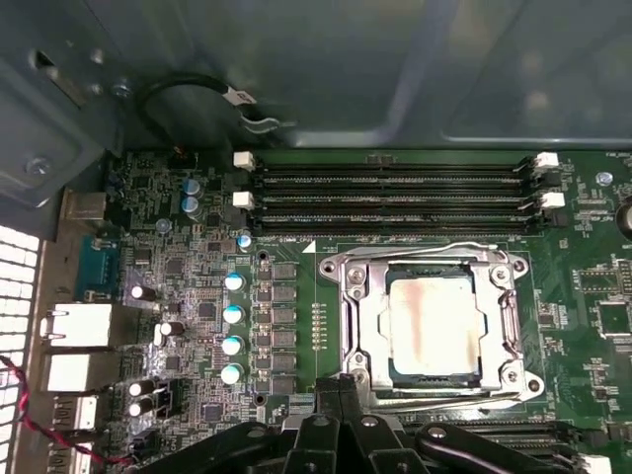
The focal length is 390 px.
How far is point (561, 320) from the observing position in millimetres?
188

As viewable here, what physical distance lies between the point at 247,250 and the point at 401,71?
10.4 cm

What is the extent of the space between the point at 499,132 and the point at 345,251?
97 millimetres

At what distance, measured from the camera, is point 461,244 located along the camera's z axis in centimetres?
19.1

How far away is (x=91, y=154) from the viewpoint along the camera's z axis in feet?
0.485

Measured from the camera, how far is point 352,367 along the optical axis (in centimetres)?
17.7

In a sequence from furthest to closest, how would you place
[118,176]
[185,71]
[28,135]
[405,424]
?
[118,176] > [405,424] > [185,71] > [28,135]

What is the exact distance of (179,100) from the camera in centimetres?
16.0

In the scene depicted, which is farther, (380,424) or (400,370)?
(400,370)

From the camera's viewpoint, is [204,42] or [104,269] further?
[104,269]

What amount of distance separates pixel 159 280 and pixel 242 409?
7.1 centimetres

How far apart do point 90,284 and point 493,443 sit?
6.72 inches

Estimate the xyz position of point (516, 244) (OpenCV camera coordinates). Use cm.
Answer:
(10.2, 0.2, 19.5)

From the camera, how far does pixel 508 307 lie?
183mm

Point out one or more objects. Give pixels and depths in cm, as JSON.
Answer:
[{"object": "circuit board", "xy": [583, 297], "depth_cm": 19.0}, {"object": "cpu", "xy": [434, 327], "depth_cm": 17.8}]

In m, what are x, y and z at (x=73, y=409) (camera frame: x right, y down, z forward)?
(-0.099, 0.069, 0.160)

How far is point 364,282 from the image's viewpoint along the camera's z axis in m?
0.185

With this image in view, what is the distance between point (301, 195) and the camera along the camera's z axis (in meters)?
0.197
